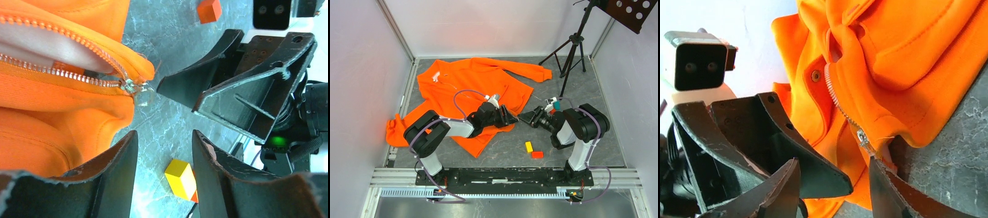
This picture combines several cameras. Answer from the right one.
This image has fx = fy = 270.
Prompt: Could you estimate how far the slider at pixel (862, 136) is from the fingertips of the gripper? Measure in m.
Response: about 0.035 metres

